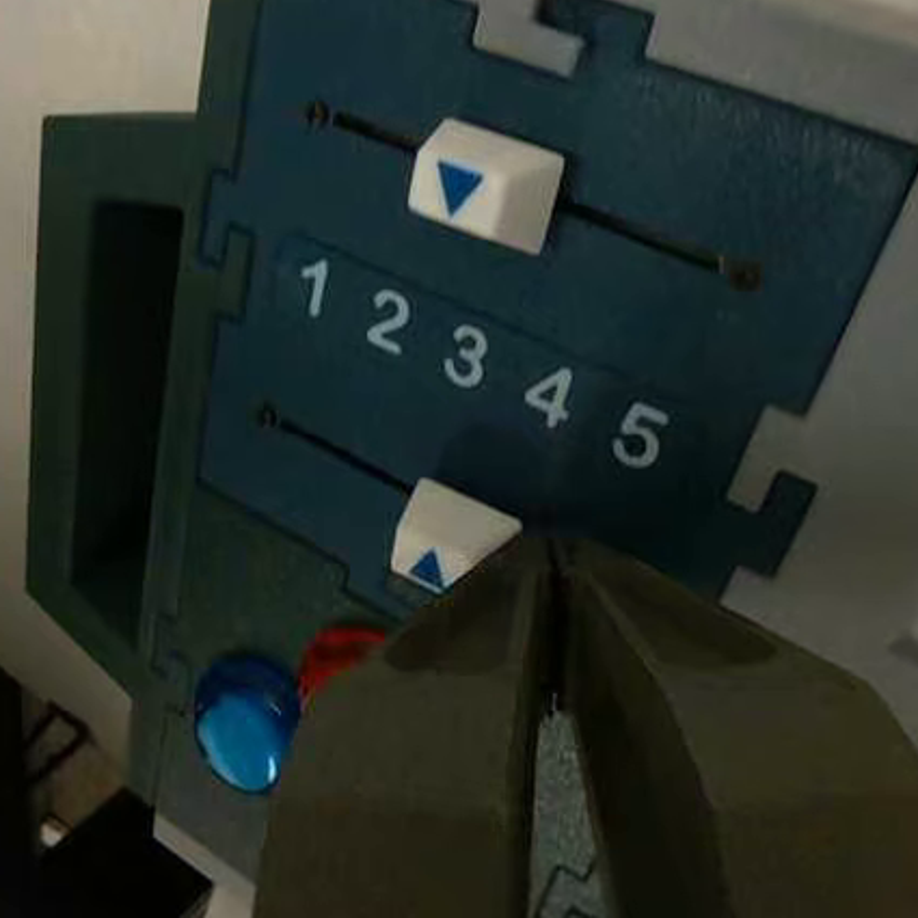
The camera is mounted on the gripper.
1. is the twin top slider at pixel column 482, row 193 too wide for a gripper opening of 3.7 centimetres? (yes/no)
no
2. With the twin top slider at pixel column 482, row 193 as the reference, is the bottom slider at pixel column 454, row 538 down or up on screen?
down
